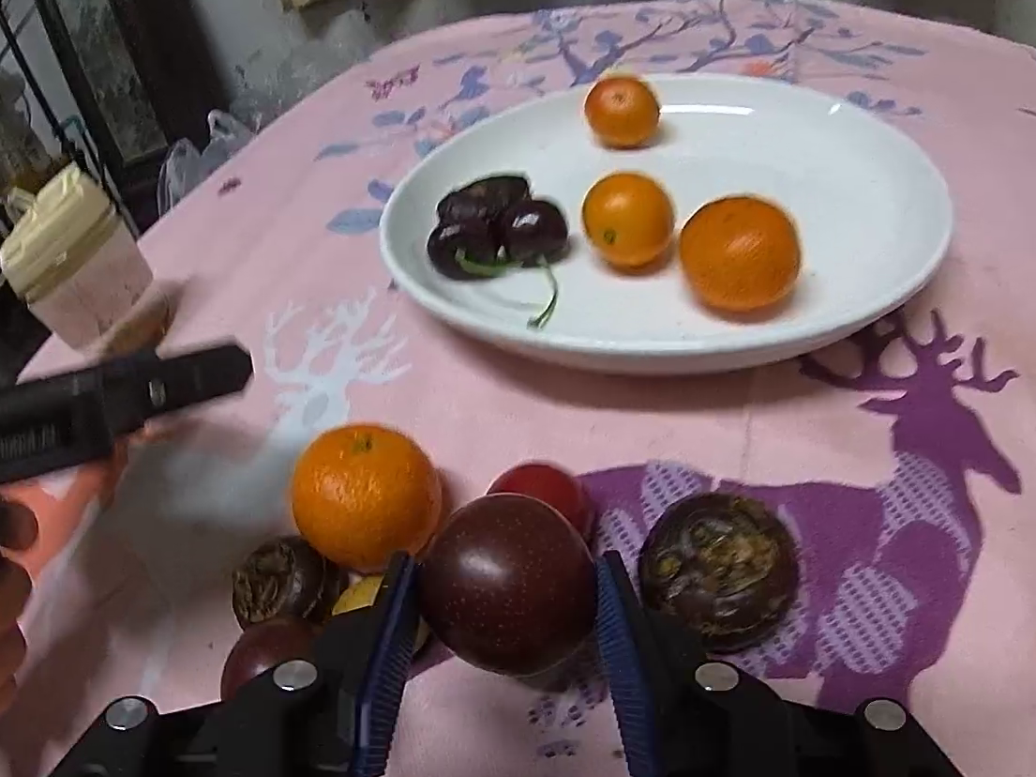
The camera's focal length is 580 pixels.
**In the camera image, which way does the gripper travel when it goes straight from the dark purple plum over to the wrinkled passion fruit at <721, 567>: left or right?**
right

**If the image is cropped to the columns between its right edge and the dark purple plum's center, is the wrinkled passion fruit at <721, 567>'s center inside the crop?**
yes

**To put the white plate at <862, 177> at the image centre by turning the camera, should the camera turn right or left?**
right

